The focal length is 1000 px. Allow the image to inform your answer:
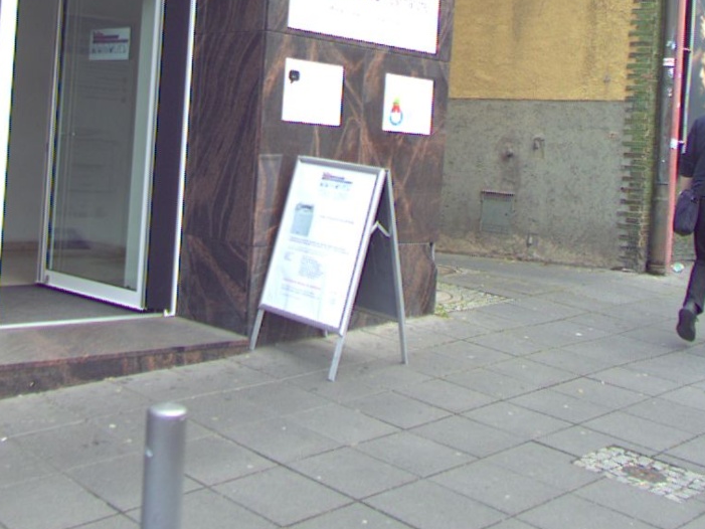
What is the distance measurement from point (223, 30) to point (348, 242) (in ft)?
4.81

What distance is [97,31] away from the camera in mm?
8862

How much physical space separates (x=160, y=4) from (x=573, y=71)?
5.00 metres

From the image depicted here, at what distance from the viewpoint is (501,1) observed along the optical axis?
33.6 feet

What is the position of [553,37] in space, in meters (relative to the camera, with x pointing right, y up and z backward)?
(1.91, 2.12, -9.89)

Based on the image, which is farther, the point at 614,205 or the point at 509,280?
the point at 614,205

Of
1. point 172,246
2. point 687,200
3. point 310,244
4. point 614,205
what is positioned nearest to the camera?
point 310,244

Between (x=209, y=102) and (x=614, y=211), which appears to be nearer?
(x=209, y=102)

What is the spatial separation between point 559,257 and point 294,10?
491 centimetres

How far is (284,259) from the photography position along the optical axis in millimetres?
5802

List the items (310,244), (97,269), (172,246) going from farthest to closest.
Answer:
(97,269) > (172,246) > (310,244)

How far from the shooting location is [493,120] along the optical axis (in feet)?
33.9

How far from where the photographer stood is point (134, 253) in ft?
21.2

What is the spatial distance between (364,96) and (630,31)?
4.04 metres

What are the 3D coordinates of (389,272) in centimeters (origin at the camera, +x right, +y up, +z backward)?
(22, -4, -662)

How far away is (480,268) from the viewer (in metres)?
8.90

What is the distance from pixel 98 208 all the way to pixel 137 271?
2.68m

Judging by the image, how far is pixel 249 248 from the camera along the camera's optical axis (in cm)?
578

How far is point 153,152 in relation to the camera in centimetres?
609

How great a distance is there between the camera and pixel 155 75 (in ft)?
19.7

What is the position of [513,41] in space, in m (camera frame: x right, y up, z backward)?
(1.58, 2.15, -10.19)

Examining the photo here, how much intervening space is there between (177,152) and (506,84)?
16.5ft

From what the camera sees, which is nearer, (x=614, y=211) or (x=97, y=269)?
(x=97, y=269)
